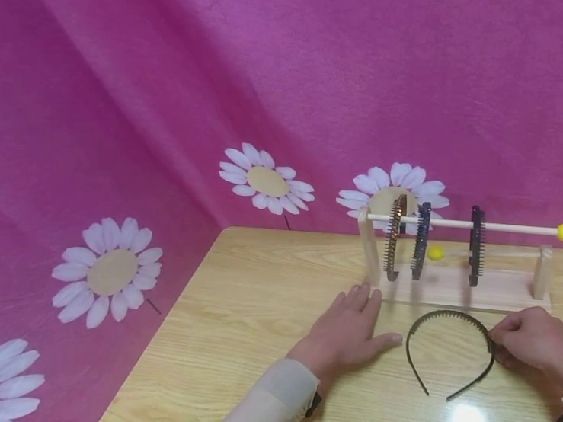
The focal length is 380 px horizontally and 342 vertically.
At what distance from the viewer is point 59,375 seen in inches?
21.62

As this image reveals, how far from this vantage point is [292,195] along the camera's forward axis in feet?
2.292

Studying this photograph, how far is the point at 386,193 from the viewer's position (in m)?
0.607

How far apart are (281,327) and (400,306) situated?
202 mm

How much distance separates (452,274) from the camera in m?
0.590

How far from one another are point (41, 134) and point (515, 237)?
26.62 inches

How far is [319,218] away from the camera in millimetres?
724

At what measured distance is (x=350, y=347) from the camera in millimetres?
486

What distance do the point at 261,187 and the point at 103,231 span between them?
267 mm

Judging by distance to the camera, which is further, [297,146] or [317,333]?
[297,146]

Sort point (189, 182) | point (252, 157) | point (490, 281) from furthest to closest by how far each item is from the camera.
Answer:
point (189, 182) > point (252, 157) > point (490, 281)

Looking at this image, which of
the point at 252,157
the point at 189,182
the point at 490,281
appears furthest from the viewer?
the point at 189,182

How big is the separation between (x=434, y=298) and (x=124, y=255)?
0.484 metres

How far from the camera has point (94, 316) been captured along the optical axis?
1.897 ft

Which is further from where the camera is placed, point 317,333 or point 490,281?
point 490,281

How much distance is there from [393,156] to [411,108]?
0.091m

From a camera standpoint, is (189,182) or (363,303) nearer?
(363,303)

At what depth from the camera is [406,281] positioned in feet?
2.013

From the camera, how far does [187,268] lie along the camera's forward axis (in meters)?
0.775

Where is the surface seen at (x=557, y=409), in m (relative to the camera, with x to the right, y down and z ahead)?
(0.337, 0.270, 0.415)

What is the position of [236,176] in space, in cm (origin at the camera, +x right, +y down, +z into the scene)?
(-7.8, -6.8, 71.2)

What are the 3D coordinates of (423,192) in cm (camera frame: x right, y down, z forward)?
(22.5, -3.3, 58.4)

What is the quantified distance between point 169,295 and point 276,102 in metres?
0.447
